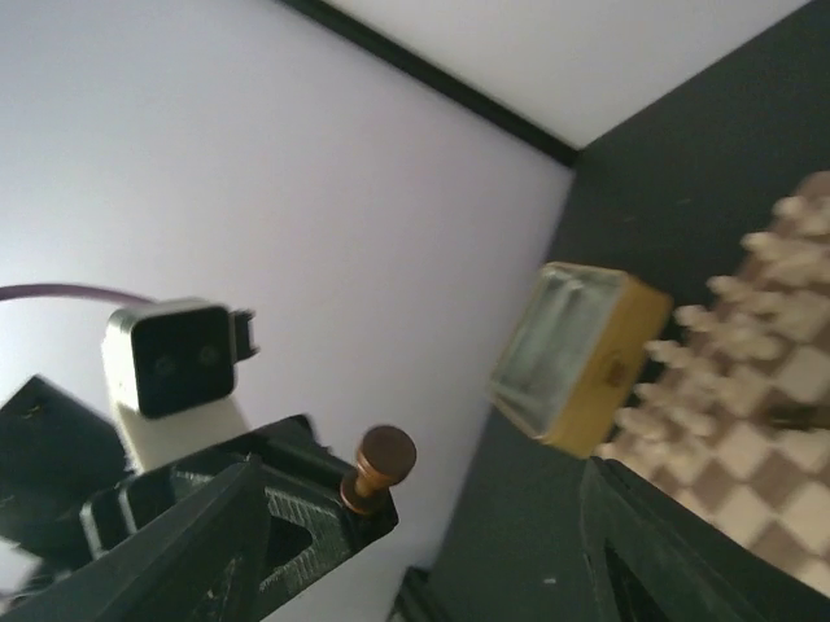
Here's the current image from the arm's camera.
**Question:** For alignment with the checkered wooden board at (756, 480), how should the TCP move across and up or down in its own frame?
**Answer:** 8.2 in right, 6.1 in down.

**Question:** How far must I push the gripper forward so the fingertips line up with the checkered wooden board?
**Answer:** 6.5 in.

